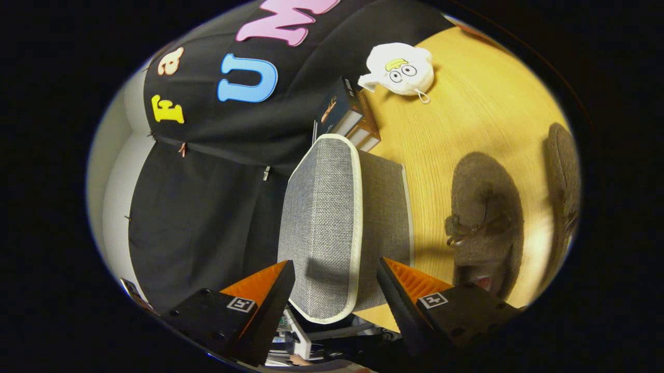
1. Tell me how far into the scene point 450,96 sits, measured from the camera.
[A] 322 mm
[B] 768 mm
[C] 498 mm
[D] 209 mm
[D]
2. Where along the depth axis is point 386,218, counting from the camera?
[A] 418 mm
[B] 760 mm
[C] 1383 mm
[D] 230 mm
[D]
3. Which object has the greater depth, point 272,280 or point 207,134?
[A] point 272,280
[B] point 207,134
[B]
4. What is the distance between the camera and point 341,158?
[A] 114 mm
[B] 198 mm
[B]
